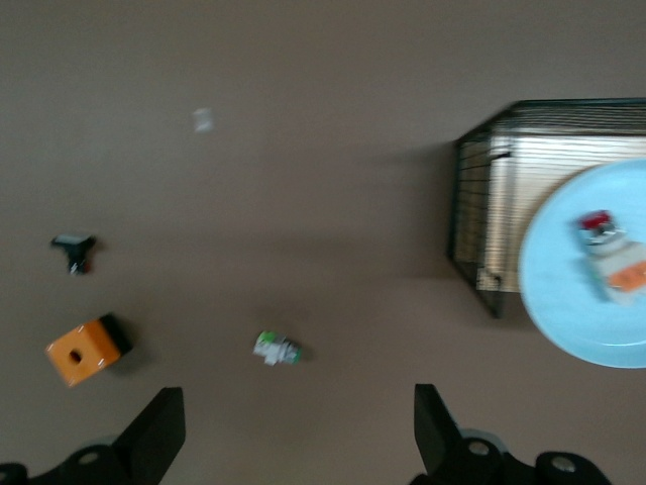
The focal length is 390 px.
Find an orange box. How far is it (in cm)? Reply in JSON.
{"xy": [95, 344], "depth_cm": 58.3}
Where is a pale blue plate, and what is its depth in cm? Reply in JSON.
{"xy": [602, 332], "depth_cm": 35.9}
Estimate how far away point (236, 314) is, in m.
0.60
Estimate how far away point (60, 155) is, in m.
0.61
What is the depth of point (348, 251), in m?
0.56
